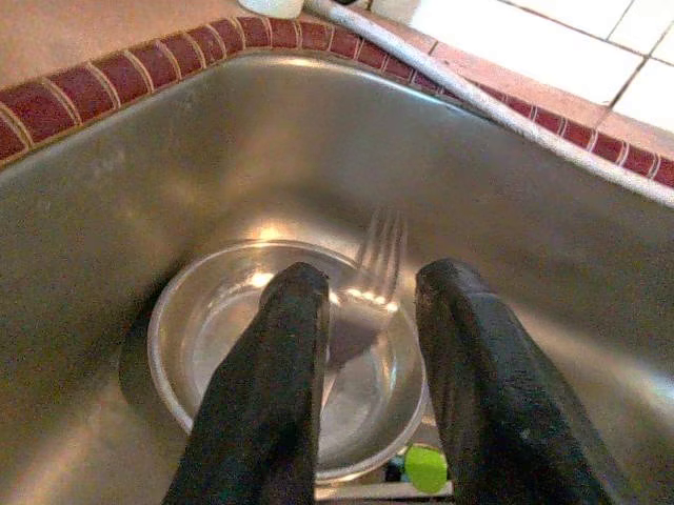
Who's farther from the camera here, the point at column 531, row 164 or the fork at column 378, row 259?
The fork at column 378, row 259

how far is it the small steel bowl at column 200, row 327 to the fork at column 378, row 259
Around 5.2in

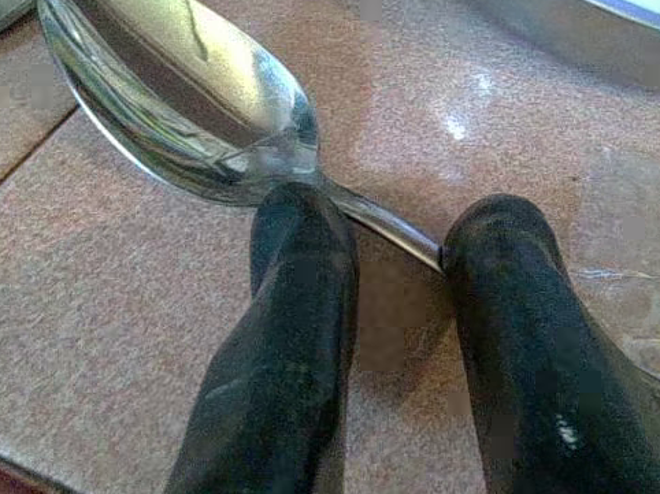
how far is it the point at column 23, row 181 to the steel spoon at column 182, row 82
Around 1.5in

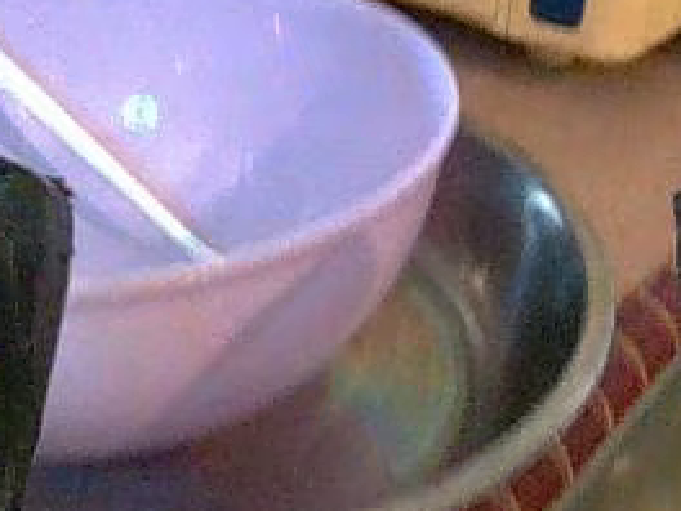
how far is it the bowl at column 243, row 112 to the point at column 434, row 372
Around 2.8in

